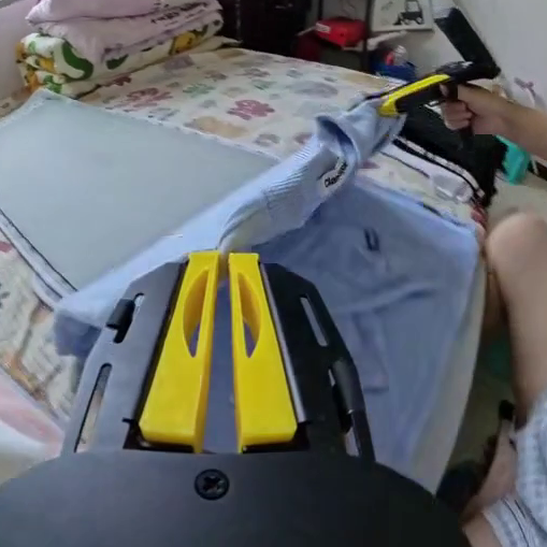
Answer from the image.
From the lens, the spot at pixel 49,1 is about 639 millimeters away.
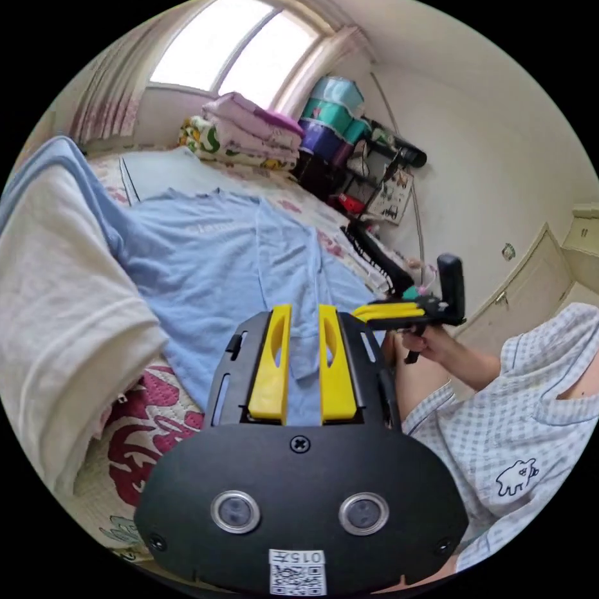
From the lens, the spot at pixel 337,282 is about 547 millimeters away.
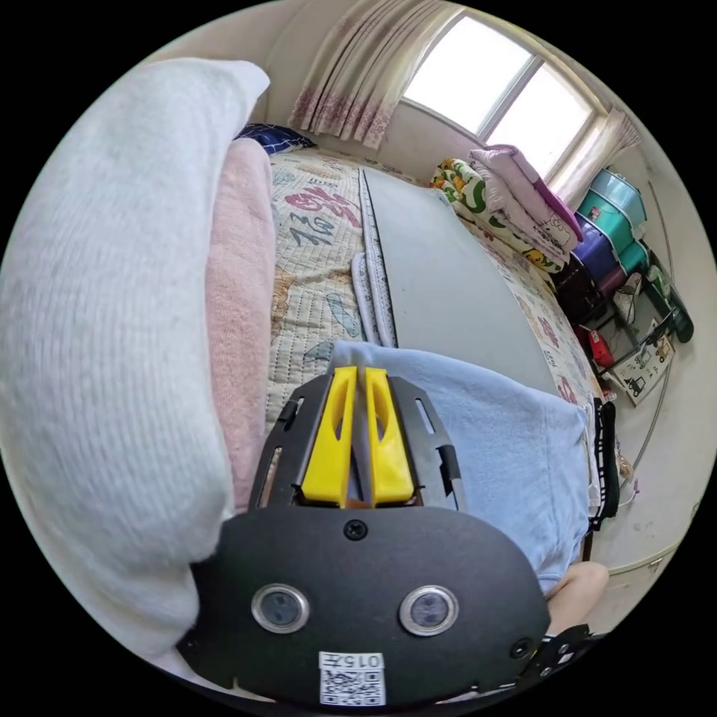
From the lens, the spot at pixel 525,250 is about 957 millimeters away.
